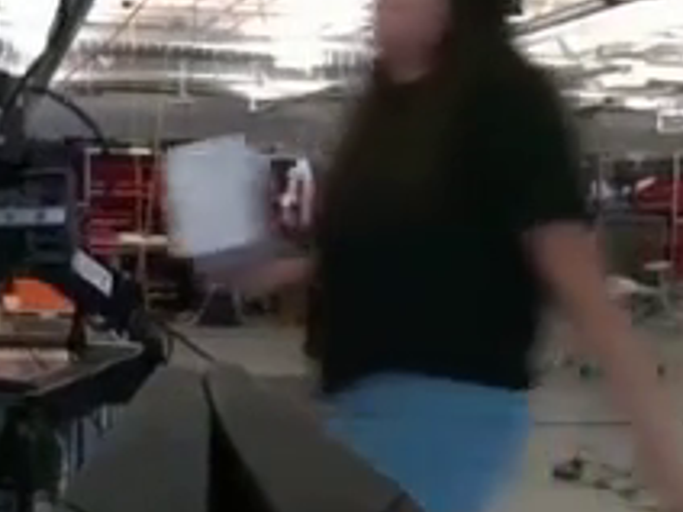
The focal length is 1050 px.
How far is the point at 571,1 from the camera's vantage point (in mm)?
5718

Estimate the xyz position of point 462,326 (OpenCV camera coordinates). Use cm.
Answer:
(15.5, 9.6, 149.3)

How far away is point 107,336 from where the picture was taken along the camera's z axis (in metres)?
0.97

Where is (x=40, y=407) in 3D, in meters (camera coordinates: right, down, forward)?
(-0.228, 0.115, 0.768)

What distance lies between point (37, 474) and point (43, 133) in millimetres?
256

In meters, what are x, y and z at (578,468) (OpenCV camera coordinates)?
(1.006, 0.938, 4.948)

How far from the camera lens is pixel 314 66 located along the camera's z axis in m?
5.46

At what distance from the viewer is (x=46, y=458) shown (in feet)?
2.49

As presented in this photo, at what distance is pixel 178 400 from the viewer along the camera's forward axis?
95 millimetres

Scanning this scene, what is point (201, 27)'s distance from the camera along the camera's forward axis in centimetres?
530.2

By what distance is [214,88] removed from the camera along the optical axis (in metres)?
5.37

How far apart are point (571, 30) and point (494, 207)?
14.851ft

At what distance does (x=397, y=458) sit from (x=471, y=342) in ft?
0.63

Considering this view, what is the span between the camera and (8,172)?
664mm

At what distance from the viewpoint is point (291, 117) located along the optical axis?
5453mm
